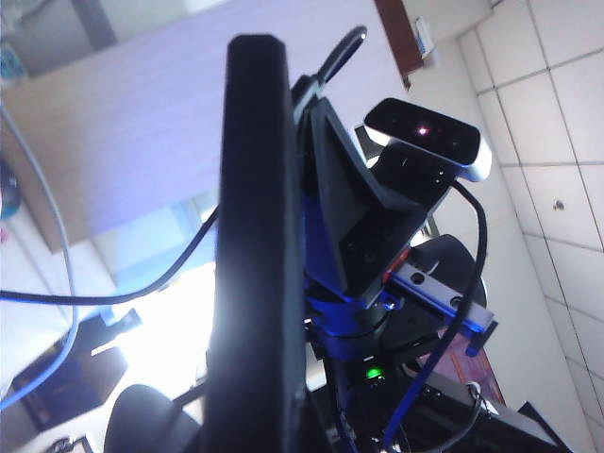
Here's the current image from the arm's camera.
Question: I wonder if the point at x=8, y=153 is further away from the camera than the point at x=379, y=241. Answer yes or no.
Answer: yes

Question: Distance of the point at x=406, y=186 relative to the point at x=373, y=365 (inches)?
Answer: 5.1 inches

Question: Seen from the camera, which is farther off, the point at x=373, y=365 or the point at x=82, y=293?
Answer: the point at x=82, y=293

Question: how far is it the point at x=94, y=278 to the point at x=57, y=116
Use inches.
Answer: 8.7 inches

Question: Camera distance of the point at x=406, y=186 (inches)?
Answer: 10.2 inches

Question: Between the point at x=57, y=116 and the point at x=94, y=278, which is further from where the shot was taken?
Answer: the point at x=94, y=278

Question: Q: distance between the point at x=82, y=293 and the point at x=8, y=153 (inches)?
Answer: 7.4 inches

